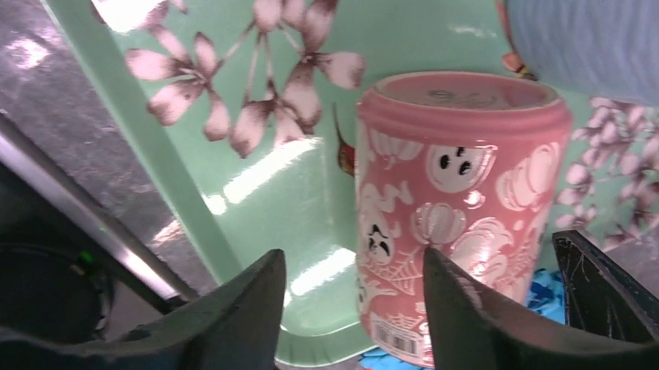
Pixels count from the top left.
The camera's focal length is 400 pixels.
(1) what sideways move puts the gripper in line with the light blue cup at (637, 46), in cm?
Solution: About 10.0 cm to the right, I think.
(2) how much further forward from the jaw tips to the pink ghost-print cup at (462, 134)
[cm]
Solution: Still 1.9 cm.
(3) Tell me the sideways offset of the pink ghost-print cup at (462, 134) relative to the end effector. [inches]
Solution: Close to 1.4 in to the right.
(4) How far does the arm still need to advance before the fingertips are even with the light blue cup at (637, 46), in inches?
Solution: 2.0 in ahead.
